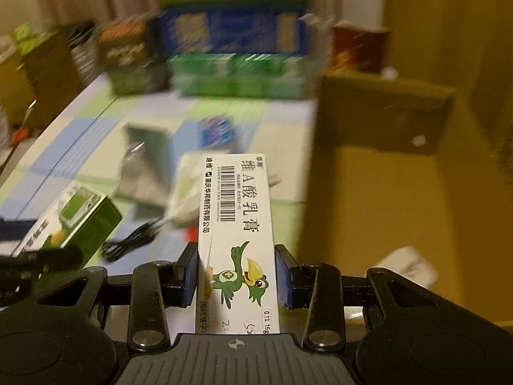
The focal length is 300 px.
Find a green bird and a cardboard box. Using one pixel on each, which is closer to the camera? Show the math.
Green bird: at (228, 281), depth ≈ 12.4 cm
Cardboard box: at (403, 168), depth ≈ 41.6 cm
Compare the depths: 12.4 < 41.6
Answer: green bird
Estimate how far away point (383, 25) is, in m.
0.581
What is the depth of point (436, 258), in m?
0.308
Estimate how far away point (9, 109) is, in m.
1.070
